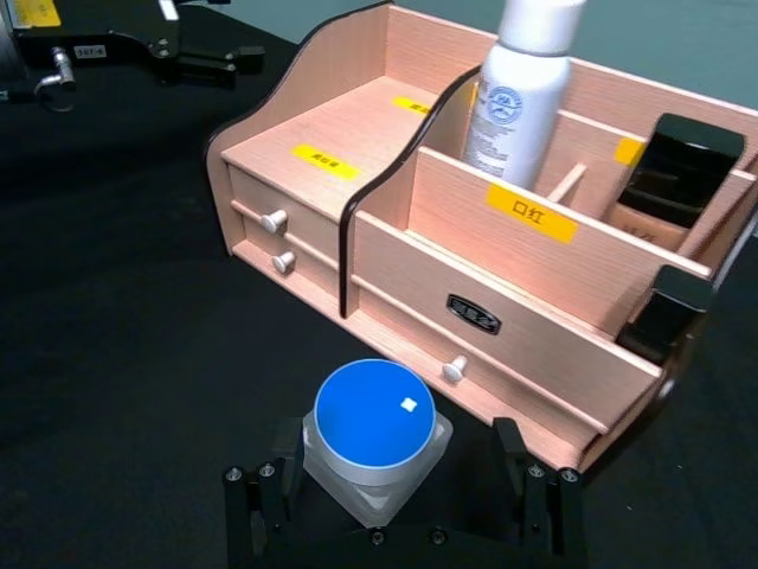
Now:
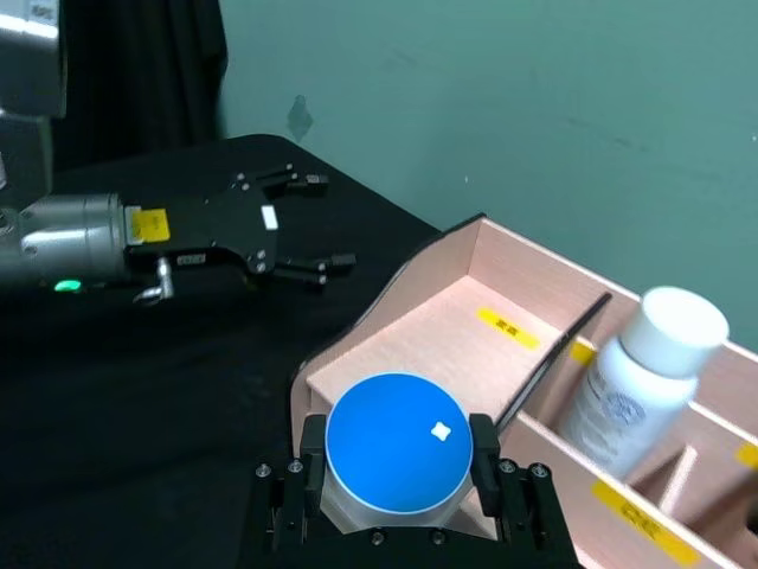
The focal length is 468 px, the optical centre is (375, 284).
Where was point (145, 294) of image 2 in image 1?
[44, 82]
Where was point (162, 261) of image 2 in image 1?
[58, 50]
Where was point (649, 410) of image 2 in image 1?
[527, 95]
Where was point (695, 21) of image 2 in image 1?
out of view
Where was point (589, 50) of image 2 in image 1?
out of view
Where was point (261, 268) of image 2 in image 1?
[164, 54]
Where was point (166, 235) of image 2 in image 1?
[56, 21]
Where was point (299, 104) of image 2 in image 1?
out of view
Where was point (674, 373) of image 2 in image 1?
[546, 50]
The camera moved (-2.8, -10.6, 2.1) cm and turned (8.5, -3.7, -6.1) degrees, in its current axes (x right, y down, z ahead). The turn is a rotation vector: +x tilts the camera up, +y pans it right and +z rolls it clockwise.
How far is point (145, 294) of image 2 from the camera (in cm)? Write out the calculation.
Match in image 1: (44, 82)
Lens distortion: small
Without the rotation = (44, 82) rotated by (-8.5, 3.7, 6.1) degrees = (121, 137)
Parallax in y = 137 - 294 = -157 px
Pixels from centre = 137 - 284 = -147 px
Depth = (focal length * move down - pixels from centre * move ahead) / parallax = (468 * (-10.6) - (-147) * 2.1) / (-157) = (-4960.8 - (-308.7)) / (-157) = -4652.1 / (-157) = 29.6 cm
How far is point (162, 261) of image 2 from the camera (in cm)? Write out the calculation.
Match in image 1: (58, 50)
Lens distortion: small
Without the rotation = (58, 50) rotated by (-8.5, 3.7, 6.1) degrees = (138, 111)
Parallax in y = 111 - 261 = -150 px
Pixels from centre = 111 - 284 = -173 px
Depth = (focal length * move down - pixels from centre * move ahead) / parallax = (468 * (-10.6) - (-173) * 2.1) / (-150) = (-4960.8 - (-363.3)) / (-150) = -4597.5 / (-150) = 30.6 cm
